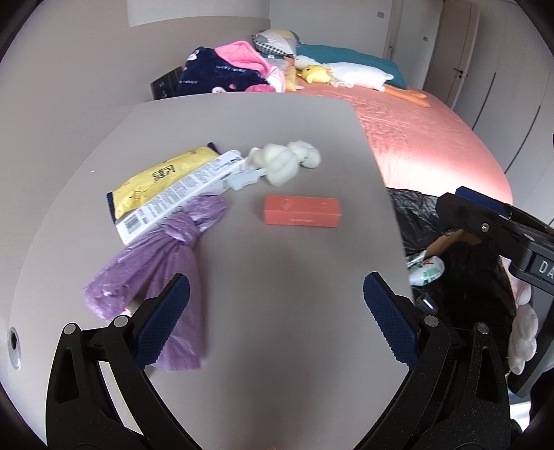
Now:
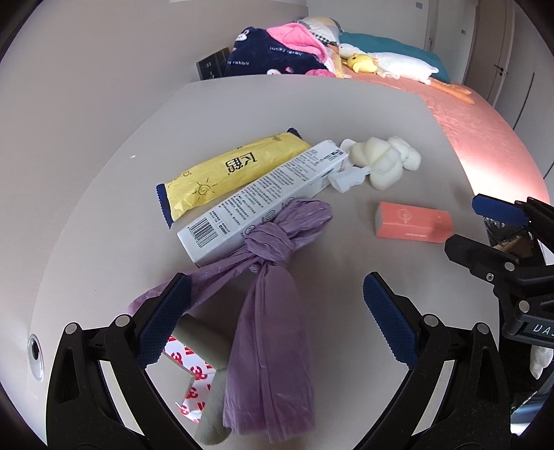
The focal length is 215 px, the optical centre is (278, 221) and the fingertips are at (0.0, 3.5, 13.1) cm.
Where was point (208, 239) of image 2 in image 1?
[135, 227]
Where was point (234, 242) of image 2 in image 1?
[152, 229]
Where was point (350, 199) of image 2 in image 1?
[250, 196]
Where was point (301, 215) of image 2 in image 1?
[204, 207]
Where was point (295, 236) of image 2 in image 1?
[200, 222]
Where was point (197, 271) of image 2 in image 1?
[126, 249]
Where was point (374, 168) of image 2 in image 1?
[268, 169]
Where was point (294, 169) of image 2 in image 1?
[199, 175]
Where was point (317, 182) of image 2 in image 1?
[218, 183]
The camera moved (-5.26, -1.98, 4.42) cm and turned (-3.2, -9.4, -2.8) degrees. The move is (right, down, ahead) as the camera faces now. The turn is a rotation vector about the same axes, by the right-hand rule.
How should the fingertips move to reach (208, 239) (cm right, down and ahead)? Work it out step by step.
Same point in image 1: (135, 227)
Lens distortion: noticeable, but triangulation still works here
With the camera's turn undone = (135, 227) rotated by (3.2, 9.4, 2.8) degrees = (181, 209)
Shift in y = 209 − 239 = -30 px
Pixels from centre = 209 − 221 = -12 px
Depth = (focal length × move down − pixels from centre × move ahead) / shift = (215 × (-1.98) − (-12) × 4.42) / (-30) = (-425.7 − (-53.04)) / (-30) = -372.66 / (-30) = 12.4 cm
Right of the camera ≈ -4.2 cm
Down from the camera ≈ 1.1 cm
From the fingertips = (right, down, depth) − fingertips = (-4.2, 1.1, 12.4) − (0.0, 3.5, 13.1) = (-4.2, -2.4, -0.7) cm
Between the fingers? no
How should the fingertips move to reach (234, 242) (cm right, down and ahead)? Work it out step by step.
Same point in image 1: (152, 229)
Lens distortion: too large to triangulate
Estimated depth ≈ 13.1 cm
Right of the camera = (x − centre x) × depth / focal length = (234 − 278) × 13.1 / 215 = -2.7 cm
Down from the camera = (y − centre y) × depth / focal length = (242 − 221) × 13.1 / 215 = 1.3 cm
From the fingertips = (right, down, depth) − fingertips = (-2.7, 1.3, 13.1) − (0.0, 3.5, 13.1) = (-2.7, -2.2, 0.0) cm
Between the fingers? no
